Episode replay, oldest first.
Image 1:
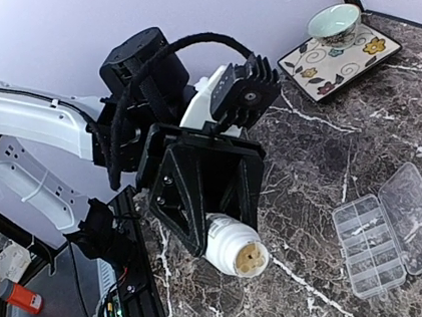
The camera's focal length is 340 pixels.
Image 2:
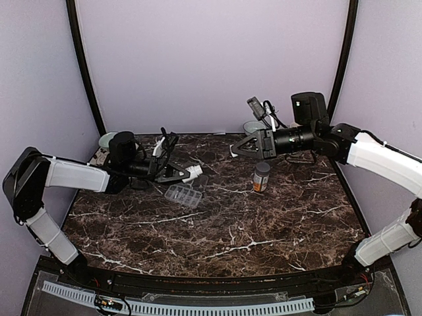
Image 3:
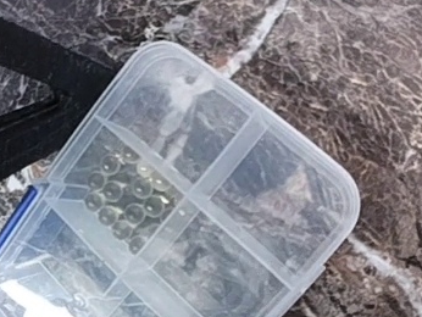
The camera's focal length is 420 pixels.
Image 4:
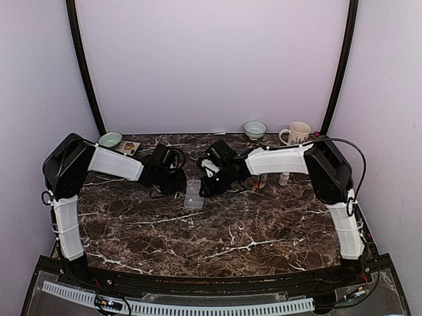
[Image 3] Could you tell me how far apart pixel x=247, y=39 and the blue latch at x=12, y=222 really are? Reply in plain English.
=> Roughly 9.2 centimeters in a straight line.
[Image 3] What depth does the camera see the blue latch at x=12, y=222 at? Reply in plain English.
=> 12.4 centimeters or so.
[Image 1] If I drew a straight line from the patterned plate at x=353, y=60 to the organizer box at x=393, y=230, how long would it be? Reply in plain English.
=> About 37.2 centimeters, straight-line.
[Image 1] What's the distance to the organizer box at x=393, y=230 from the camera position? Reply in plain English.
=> Estimated at 36.9 centimeters.
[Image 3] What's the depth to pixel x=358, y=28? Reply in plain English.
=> The depth is 10.9 centimeters.
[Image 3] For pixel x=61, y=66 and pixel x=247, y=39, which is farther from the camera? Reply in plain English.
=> That would be pixel x=247, y=39.
